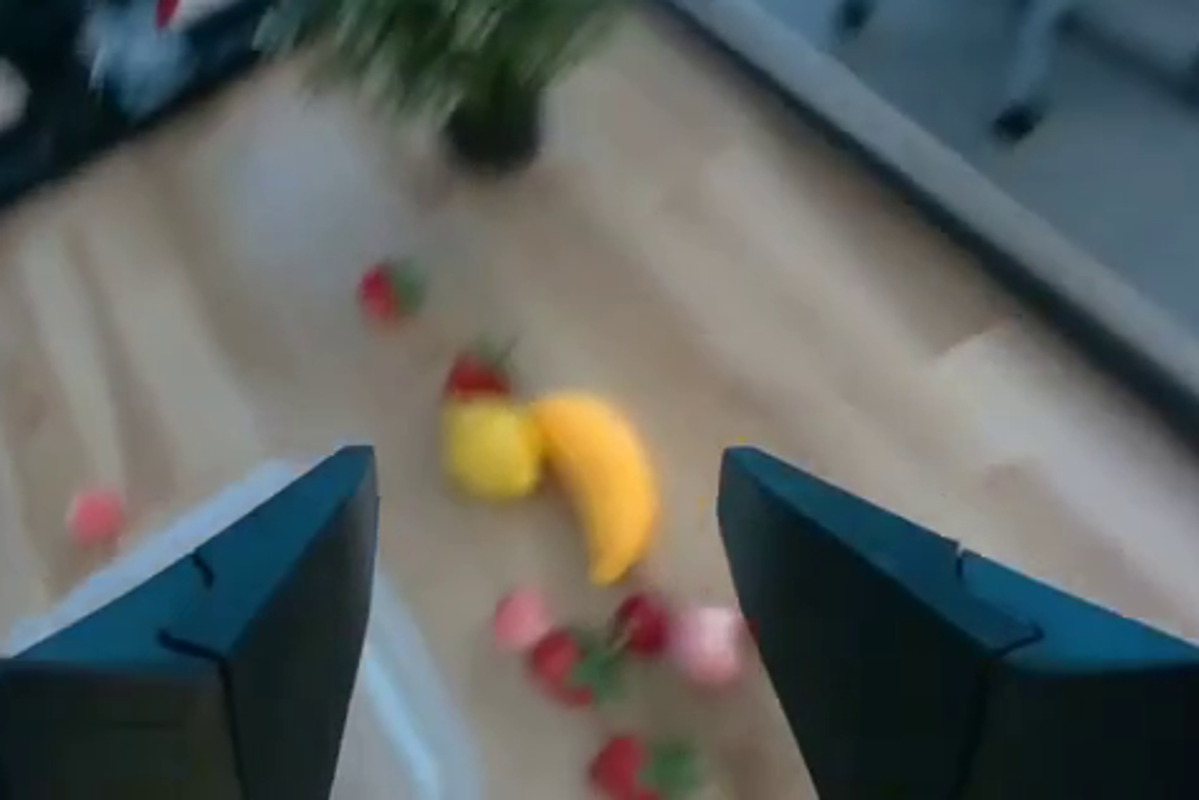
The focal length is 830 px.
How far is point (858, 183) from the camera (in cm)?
46.2
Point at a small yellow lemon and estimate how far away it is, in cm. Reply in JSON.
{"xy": [491, 436], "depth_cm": 38.9}
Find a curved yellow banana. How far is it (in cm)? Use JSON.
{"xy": [588, 436], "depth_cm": 38.7}
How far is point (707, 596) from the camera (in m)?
0.369
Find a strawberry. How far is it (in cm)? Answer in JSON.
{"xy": [656, 763], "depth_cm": 31.9}
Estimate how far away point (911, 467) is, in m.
0.380
